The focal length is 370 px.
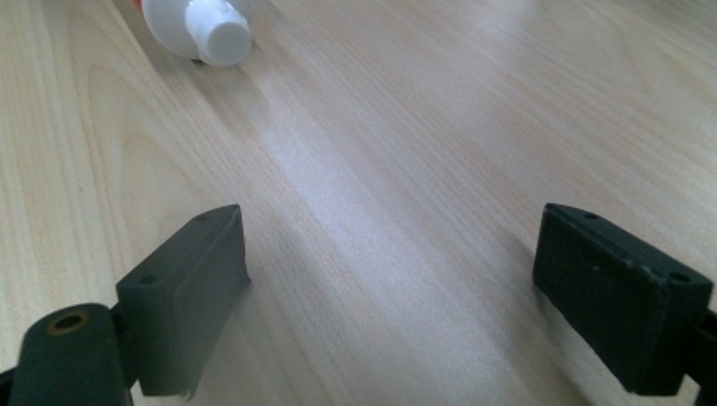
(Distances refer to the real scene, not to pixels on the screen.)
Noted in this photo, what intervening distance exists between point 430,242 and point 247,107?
82mm

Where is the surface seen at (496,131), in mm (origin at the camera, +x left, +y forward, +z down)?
(-49, 131, -25)

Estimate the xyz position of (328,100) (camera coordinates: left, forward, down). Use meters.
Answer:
(0.011, 0.137, -0.038)

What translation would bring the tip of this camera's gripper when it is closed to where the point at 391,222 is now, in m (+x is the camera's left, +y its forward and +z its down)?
(-0.002, 0.003, 0.000)

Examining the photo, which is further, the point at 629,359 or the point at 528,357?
the point at 528,357

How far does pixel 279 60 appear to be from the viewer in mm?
147

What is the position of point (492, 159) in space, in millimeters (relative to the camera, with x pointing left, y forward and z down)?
(-46, 125, -15)

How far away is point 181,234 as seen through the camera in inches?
2.96

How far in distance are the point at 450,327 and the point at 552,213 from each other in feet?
0.133

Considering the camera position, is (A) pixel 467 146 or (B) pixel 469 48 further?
(B) pixel 469 48

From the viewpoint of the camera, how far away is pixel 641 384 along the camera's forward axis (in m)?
0.064

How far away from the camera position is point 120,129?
5.13 inches

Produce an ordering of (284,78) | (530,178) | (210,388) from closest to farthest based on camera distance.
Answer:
1. (210,388)
2. (530,178)
3. (284,78)

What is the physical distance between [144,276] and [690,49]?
0.206 metres

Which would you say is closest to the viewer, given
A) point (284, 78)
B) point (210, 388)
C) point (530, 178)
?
point (210, 388)

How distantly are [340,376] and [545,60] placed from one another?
0.139 meters

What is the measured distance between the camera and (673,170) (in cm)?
12.4

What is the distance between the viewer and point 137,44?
15.1 cm

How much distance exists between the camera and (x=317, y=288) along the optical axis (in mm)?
106

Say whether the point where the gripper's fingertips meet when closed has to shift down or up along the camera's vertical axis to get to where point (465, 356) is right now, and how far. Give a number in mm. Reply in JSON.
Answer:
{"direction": "down", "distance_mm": 34}

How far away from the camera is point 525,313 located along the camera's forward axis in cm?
10.2

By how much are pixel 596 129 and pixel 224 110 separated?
13.5cm

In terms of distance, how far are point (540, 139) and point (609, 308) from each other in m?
0.076

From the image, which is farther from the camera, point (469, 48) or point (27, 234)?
point (469, 48)

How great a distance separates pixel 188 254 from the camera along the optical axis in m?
0.068

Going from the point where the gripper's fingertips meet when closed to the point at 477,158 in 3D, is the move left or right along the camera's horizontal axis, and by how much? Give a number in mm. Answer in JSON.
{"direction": "right", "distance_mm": 32}

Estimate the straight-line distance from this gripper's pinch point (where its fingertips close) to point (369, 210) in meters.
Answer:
0.008
